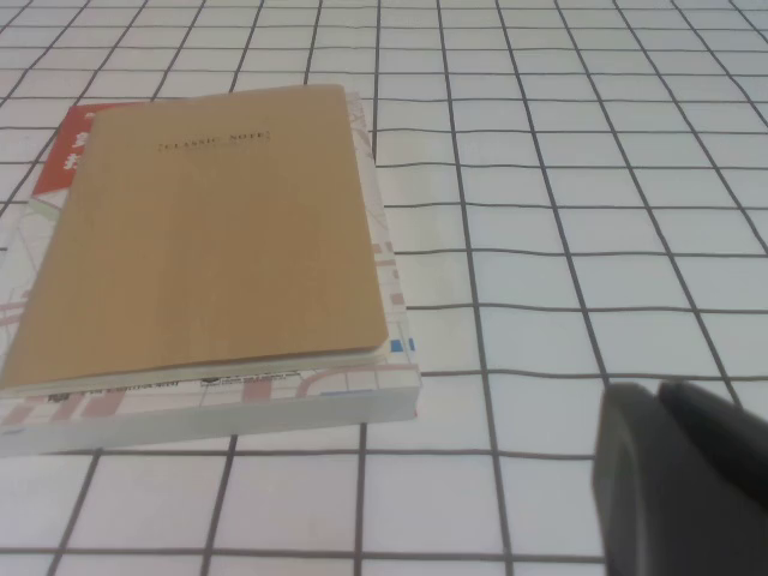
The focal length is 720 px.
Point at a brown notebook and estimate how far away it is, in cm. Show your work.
Location: (209, 252)
Endpoints: (48, 252), (365, 221)
Apparent size = sqrt((365 - 48)^2 + (252 - 221)^2) = 319 px
Real size ≈ 13.7 cm
Depth = focal length * real size / apparent size = 720 * 13.7 / 319 = 30.9 cm
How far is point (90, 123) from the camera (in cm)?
41.0
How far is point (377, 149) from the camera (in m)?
0.42
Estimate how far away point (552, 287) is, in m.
0.33
